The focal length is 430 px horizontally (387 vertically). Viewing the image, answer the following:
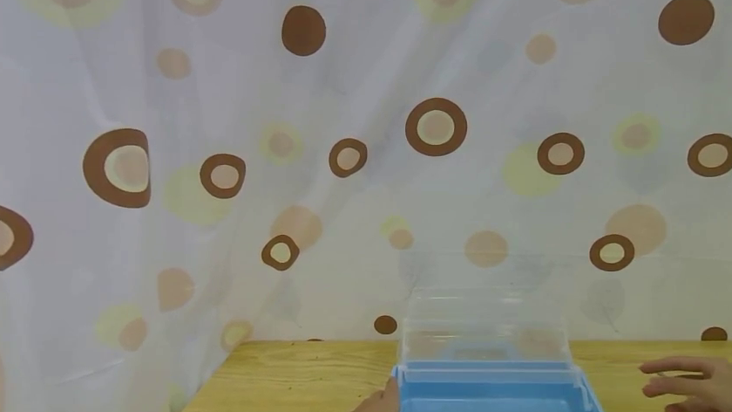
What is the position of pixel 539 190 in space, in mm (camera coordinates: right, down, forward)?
(290, -28, 697)

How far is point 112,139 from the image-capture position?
531 mm

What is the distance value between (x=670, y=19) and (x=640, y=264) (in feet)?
1.382

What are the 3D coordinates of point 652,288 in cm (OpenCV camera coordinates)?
(49.5, 15.8, 69.5)

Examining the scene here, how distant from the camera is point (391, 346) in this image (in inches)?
30.95

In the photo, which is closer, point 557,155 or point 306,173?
point 557,155

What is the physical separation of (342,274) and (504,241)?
29.9cm

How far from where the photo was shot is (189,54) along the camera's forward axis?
627 millimetres

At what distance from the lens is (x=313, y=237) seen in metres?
0.777

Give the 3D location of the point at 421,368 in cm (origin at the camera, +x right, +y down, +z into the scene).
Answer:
(8.0, 25.7, 60.4)

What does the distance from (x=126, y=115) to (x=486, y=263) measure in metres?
0.579

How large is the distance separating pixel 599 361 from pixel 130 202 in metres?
0.735

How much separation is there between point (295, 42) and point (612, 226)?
1.961ft

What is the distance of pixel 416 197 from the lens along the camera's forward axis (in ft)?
2.404

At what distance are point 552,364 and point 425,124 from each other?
17.35 inches

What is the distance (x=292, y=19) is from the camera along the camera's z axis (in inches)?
25.37

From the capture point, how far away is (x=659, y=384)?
441 millimetres

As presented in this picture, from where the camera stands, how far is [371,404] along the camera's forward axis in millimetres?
500

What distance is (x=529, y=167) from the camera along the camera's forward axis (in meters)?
0.689
